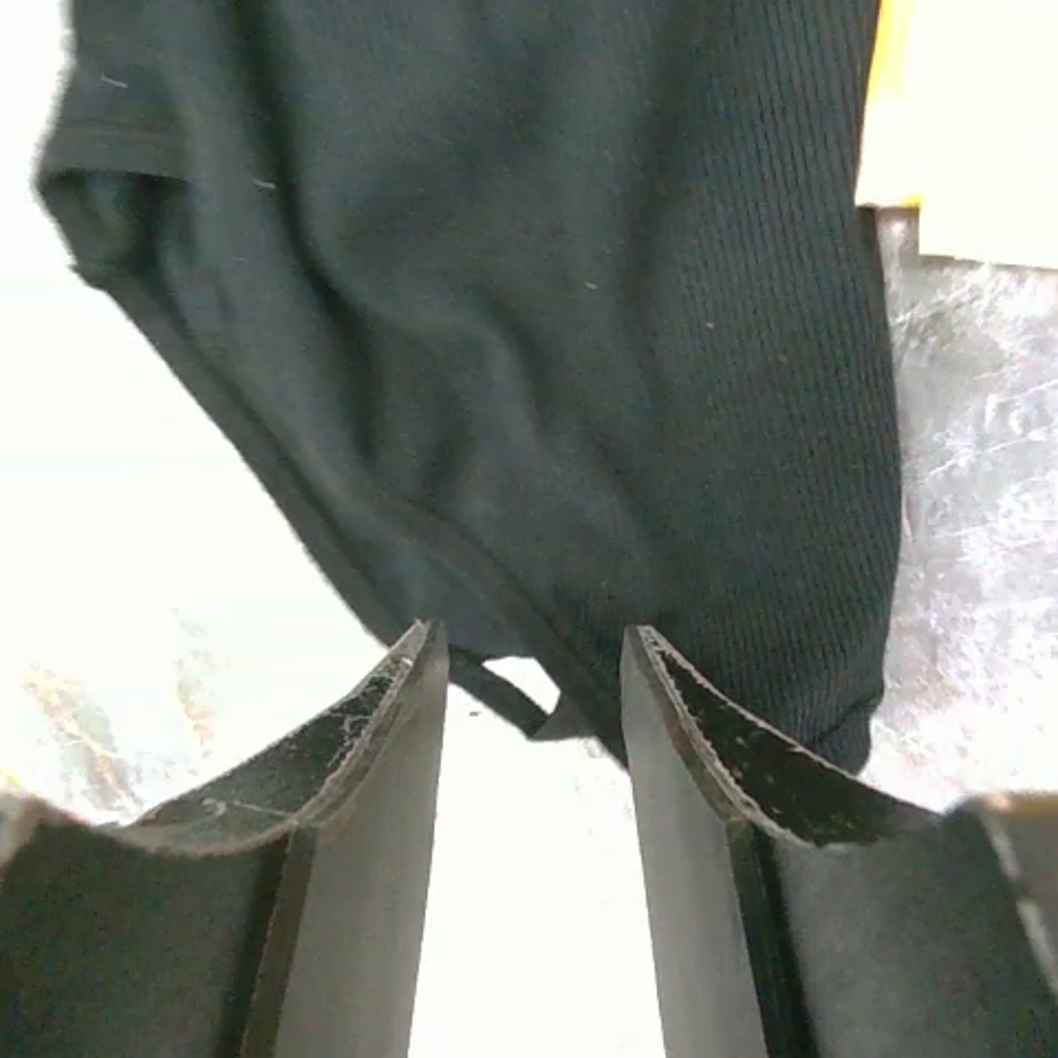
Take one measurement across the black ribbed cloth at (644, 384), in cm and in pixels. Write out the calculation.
Physical size ≈ 13.9 cm
Opposite edges: (186, 384), (891, 384)
Size in pixels = 891 - 186 = 705 px
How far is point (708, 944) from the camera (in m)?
0.076
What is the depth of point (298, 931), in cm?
6.0
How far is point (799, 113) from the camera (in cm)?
13.8
